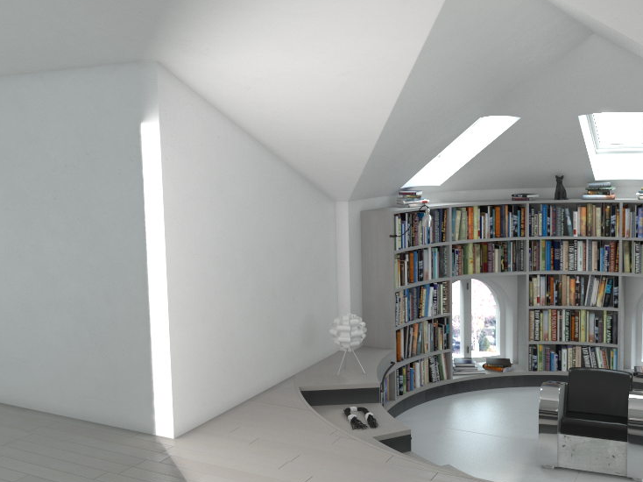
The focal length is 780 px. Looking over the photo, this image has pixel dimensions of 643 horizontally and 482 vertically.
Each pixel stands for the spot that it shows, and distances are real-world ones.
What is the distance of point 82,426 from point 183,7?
3164 mm

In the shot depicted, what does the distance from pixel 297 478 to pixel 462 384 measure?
13.5ft

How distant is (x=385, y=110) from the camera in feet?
17.5

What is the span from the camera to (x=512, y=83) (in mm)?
6603

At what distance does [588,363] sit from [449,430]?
2108mm

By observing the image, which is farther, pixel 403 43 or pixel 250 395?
pixel 250 395

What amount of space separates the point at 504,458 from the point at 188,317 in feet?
10.1

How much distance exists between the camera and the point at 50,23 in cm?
482

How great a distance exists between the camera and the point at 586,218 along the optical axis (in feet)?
28.1

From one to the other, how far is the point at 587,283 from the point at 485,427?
2.21 meters

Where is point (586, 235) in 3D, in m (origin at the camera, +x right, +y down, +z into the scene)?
(2.83, -0.06, 8.50)

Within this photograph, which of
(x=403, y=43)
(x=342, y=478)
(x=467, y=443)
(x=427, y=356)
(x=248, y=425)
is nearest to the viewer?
(x=403, y=43)

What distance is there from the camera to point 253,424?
5685 mm

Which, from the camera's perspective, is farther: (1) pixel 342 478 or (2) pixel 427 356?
(2) pixel 427 356

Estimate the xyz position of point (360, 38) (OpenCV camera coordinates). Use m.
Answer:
(0.22, -1.15, 4.43)

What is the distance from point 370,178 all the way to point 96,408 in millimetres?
3070

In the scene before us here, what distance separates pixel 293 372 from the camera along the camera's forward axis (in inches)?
272

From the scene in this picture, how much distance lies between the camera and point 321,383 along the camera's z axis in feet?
21.8

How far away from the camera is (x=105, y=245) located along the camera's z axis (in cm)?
551

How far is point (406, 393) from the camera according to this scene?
802cm

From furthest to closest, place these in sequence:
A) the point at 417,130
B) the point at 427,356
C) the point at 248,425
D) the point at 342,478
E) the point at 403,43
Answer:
the point at 427,356 > the point at 417,130 > the point at 248,425 > the point at 342,478 > the point at 403,43

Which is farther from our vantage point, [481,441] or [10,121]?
[481,441]

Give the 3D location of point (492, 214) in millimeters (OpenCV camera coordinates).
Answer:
(1845, -290, 8508)
